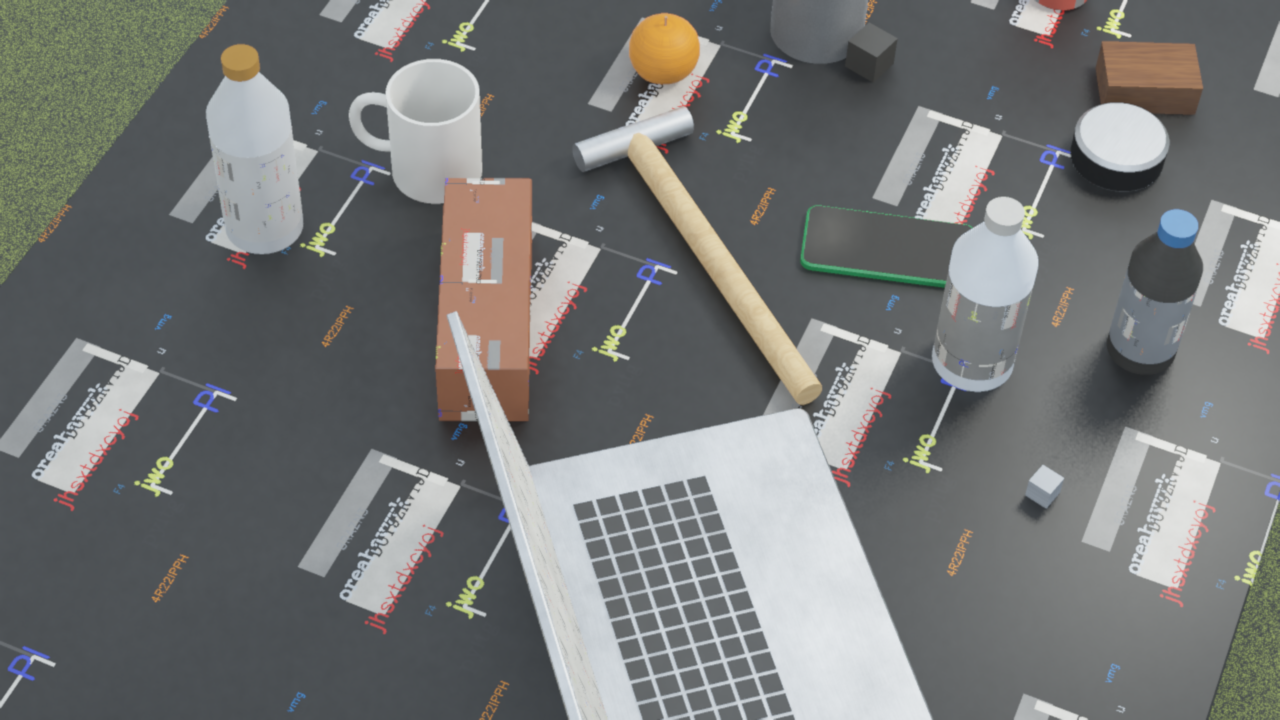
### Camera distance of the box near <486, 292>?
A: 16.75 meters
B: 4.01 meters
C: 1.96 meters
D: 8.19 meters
C

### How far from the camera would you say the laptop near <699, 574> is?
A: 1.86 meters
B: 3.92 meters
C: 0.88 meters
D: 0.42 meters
A

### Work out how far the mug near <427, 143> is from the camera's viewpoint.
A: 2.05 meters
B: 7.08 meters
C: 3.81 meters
A

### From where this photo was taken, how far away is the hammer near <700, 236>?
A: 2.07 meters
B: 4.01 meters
A

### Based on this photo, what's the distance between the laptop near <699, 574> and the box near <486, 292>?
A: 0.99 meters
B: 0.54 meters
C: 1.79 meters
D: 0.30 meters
D

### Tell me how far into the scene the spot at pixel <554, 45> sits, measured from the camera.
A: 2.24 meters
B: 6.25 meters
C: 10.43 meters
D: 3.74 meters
A

